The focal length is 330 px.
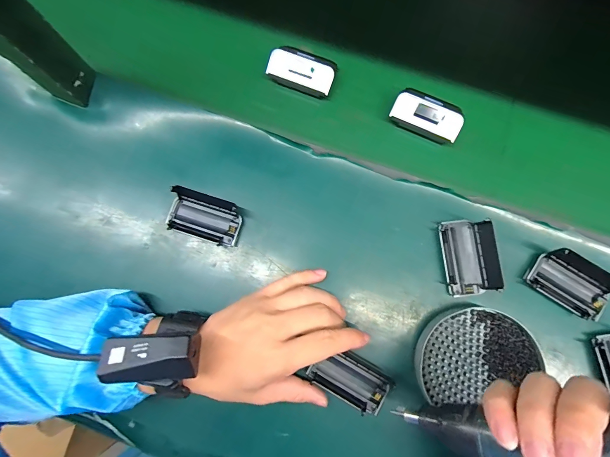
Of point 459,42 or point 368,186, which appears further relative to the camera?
point 459,42

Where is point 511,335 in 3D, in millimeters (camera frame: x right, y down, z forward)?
(198, 102, 313)

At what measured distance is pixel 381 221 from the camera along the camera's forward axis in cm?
35.8

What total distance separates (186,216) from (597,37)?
2.758 ft

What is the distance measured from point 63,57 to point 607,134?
94.5cm

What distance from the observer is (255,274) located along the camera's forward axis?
0.343 metres

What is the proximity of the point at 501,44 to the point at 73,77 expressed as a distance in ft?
2.728

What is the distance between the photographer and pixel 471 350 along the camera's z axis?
1.037 ft

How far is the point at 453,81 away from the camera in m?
0.798

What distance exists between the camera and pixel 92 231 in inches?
14.39

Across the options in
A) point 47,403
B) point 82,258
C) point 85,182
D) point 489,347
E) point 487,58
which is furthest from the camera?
point 487,58

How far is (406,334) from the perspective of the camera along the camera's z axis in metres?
0.331

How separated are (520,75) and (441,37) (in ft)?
0.652

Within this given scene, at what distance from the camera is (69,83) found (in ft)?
1.117

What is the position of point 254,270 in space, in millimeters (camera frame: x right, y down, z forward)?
(-53, 45, 344)

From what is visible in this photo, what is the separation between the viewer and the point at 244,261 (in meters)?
0.347

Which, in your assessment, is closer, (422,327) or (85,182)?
(422,327)

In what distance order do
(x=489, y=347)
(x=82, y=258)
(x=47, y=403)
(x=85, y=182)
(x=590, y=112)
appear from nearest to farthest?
(x=47, y=403) < (x=489, y=347) < (x=82, y=258) < (x=85, y=182) < (x=590, y=112)

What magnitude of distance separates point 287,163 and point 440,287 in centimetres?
21.0

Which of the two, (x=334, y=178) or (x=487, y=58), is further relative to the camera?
(x=487, y=58)

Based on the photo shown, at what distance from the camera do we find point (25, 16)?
0.885 feet

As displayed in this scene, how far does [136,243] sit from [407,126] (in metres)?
0.326

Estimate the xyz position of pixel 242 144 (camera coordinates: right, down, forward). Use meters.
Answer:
(-0.069, -0.093, 0.360)
